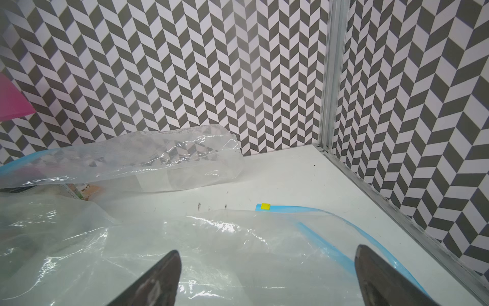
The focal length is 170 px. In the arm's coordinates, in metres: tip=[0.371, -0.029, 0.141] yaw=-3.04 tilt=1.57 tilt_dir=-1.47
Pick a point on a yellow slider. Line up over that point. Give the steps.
Yellow slider: pixel (265, 206)
Spot straight below the gripper: below the picture
Offset right in the picture ≈ 0.006 m
Offset up in the picture ≈ 0.170 m
Picture right, in the arm's axes = (cos(yaw), sin(yaw)) = (cos(-3.04), sin(-3.04)) = (-0.995, -0.101)
Picture up, in the arm's axes = (-sin(yaw), cos(yaw)) = (0.101, -0.995)
Move = offset right * picture right + offset up * picture up = 0.006 * (-0.995, -0.101) + 0.170 * (0.101, -0.995) = (0.011, -0.170) m
Goal = tip + move = (0.371, -0.029) + (0.011, -0.170) = (0.382, -0.199) m
Length of the move = sqrt(0.011^2 + (-0.170)^2) = 0.170 m
Already lined up (within 0.02 m)? 0.170 >= 0.02, so no
